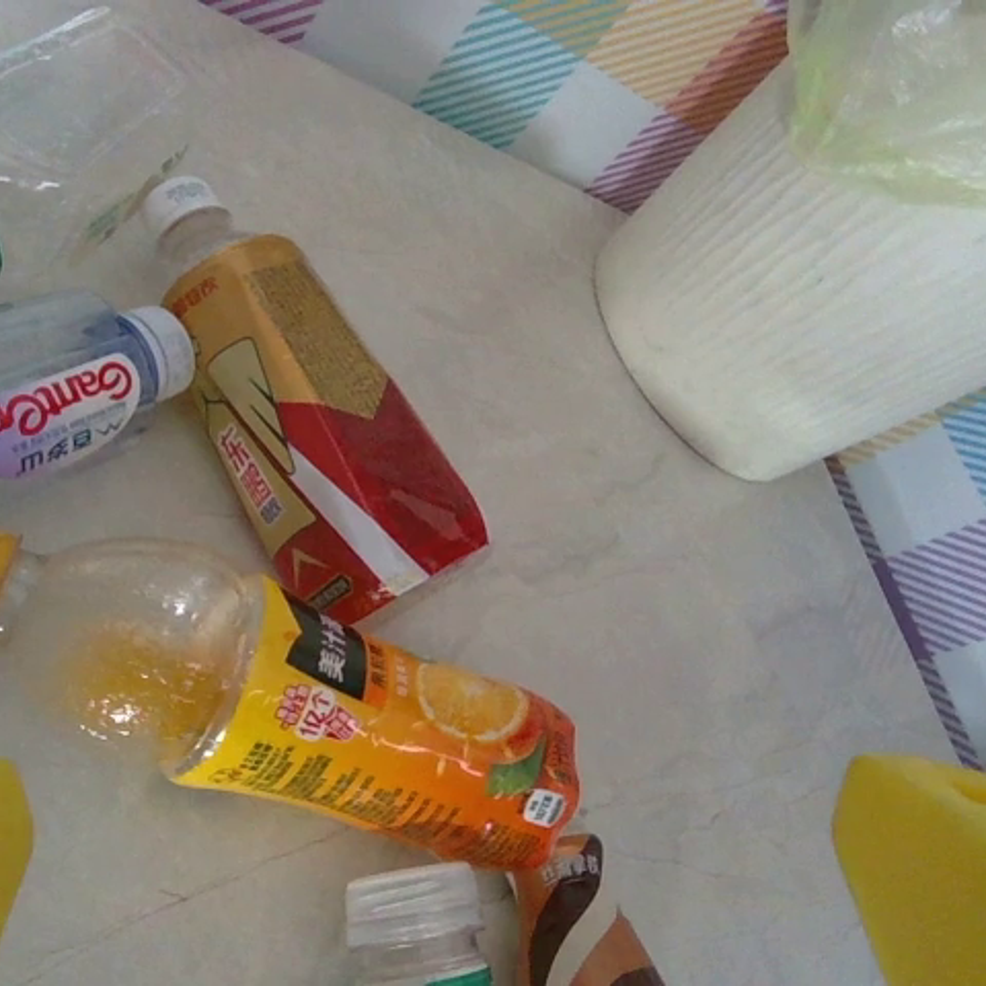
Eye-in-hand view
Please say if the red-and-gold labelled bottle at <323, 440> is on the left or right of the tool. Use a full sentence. The side of the gripper that the red-and-gold labelled bottle at <323, 440> is on is the left.
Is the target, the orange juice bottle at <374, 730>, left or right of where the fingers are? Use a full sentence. Relative to my fingers, the orange juice bottle at <374, 730> is on my left.
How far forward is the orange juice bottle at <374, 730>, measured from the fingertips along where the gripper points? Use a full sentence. Projected onto the approach axis, the distance from the fingertips to the orange juice bottle at <374, 730> comes to 109 mm.
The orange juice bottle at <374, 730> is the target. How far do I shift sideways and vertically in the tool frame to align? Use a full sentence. To center the orange juice bottle at <374, 730> on the tool axis, the gripper moves 14 mm to the left and 89 mm down.
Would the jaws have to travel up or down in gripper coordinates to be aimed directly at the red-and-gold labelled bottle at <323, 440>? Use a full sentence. To aim directly at the red-and-gold labelled bottle at <323, 440>, the end effector must shift, in its own frame, down.
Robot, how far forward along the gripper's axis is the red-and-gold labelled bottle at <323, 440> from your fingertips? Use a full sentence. Along where the gripper points, the separation between its tips and the red-and-gold labelled bottle at <323, 440> is 179 mm.
